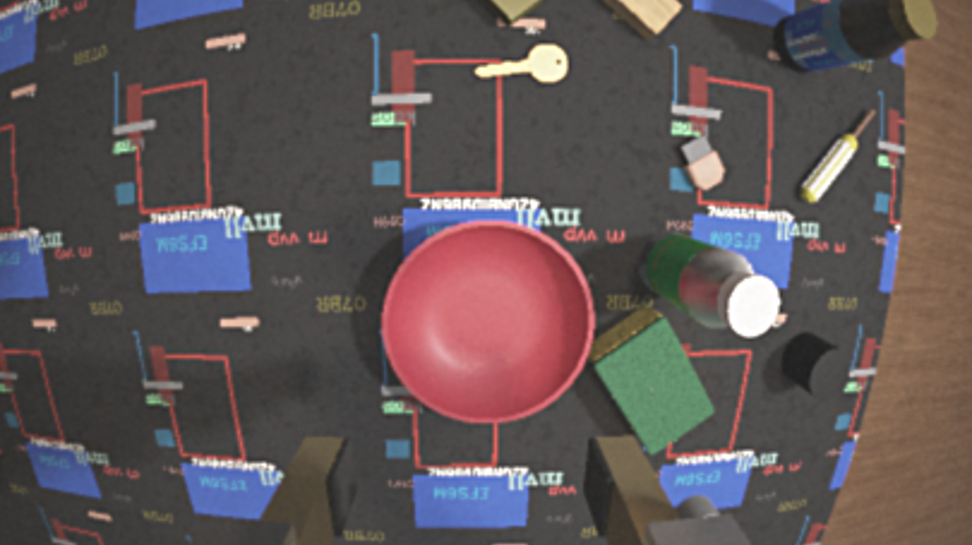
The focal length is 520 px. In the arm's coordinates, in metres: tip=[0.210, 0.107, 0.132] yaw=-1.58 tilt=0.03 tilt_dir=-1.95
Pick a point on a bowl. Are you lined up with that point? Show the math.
Bowl: at (488, 322)
Where the gripper would land: (462, 313)
Offset right in the picture ≈ 0.017 m
Offset up in the picture ≈ -0.007 m
Picture right, in the arm's axes = (cos(yaw), sin(yaw)) = (cos(-1.58), sin(-1.58)) = (-0.009, -1.000)
Picture up, in the arm's axes = (-sin(yaw), cos(yaw)) = (1.000, -0.009)
Move = offset right * picture right + offset up * picture up = 0.017 * (-0.009, -1.000) + (-0.007) * (1.000, -0.009) = (-0.007, -0.017) m
Target = tip + move = (0.210, 0.107) + (-0.007, -0.017) = (0.203, 0.090) m
Length of the move = sqrt((-0.007)^2 + (-0.017)^2) = 0.018 m
Lined up (within 0.02 m)? 0.018 < 0.02, so yes
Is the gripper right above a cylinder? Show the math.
Cylinder: at (817, 366)
Where the gripper would land: (462, 313)
Offset right in the picture ≈ 0.257 m
Offset up in the picture ≈ -0.030 m
Picture right, in the arm's axes = (cos(yaw), sin(yaw)) = (cos(-1.58), sin(-1.58)) = (-0.009, -1.000)
Picture up, in the arm's axes = (-sin(yaw), cos(yaw)) = (1.000, -0.009)
Move = offset right * picture right + offset up * picture up = 0.257 * (-0.009, -1.000) + (-0.030) * (1.000, -0.009) = (-0.032, -0.257) m
Target = tip + move = (0.210, 0.107) + (-0.032, -0.257) = (0.178, -0.150) m
Length of the move = sqrt((-0.032)^2 + (-0.257)^2) = 0.259 m
Lined up (within 0.02 m)? 0.259 >= 0.02, so no
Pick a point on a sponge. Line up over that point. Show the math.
Sponge: at (651, 378)
Where the gripper would land: (462, 313)
Offset right in the picture ≈ 0.123 m
Offset up in the picture ≈ -0.036 m
Picture right, in the arm's axes = (cos(yaw), sin(yaw)) = (cos(-1.58), sin(-1.58)) = (-0.009, -1.000)
Picture up, in the arm's axes = (-sin(yaw), cos(yaw)) = (1.000, -0.009)
Move = offset right * picture right + offset up * picture up = 0.123 * (-0.009, -1.000) + (-0.036) * (1.000, -0.009) = (-0.037, -0.123) m
Target = tip + move = (0.210, 0.107) + (-0.037, -0.123) = (0.173, -0.016) m
Length of the move = sqrt((-0.037)^2 + (-0.123)^2) = 0.128 m
Already lined up (within 0.02 m)? 0.128 >= 0.02, so no
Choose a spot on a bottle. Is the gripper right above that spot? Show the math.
Bottle: at (709, 282)
Where the gripper would land: (462, 313)
Offset right in the picture ≈ 0.126 m
Offset up in the picture ≈ 0.041 m
Picture right, in the arm's axes = (cos(yaw), sin(yaw)) = (cos(-1.58), sin(-1.58)) = (-0.009, -1.000)
Picture up, in the arm's axes = (-sin(yaw), cos(yaw)) = (1.000, -0.009)
Move = offset right * picture right + offset up * picture up = 0.126 * (-0.009, -1.000) + 0.041 * (1.000, -0.009) = (0.040, -0.126) m
Target = tip + move = (0.210, 0.107) + (0.040, -0.126) = (0.250, -0.019) m
Length of the move = sqrt(0.040^2 + (-0.126)^2) = 0.132 m
Lined up (within 0.02 m)? 0.132 >= 0.02, so no
